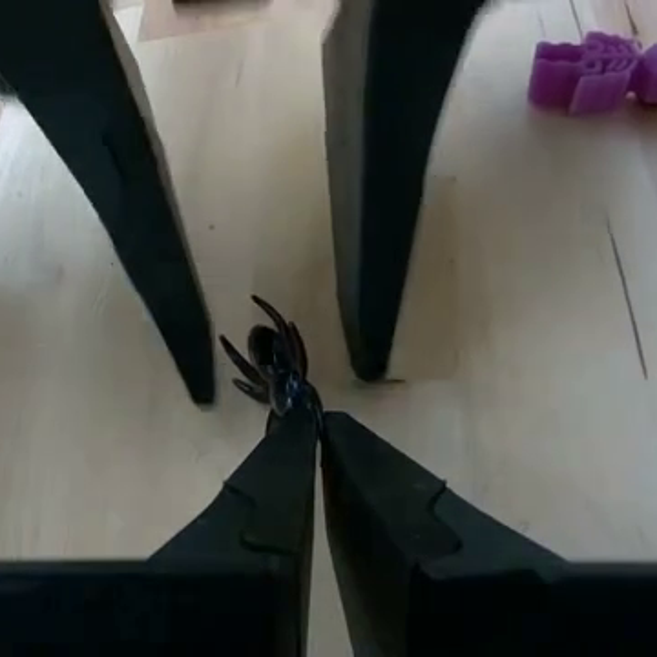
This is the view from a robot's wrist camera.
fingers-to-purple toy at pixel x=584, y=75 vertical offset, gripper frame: up: 65 mm
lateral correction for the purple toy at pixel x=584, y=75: right
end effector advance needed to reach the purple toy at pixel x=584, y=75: 50 mm
